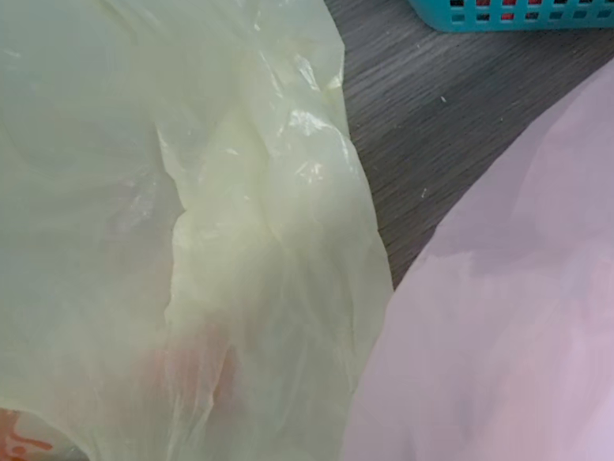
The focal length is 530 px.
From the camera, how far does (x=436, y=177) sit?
0.767 ft

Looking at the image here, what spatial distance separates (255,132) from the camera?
21.5 cm

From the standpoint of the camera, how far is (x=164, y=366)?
0.704 feet

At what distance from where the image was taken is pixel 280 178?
0.214 m

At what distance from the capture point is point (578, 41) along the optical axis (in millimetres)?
230

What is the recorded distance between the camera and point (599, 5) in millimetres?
201

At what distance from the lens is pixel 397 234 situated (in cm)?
23.2

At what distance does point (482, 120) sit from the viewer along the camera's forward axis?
23.4 cm

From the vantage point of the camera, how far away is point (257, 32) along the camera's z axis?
21.3 centimetres
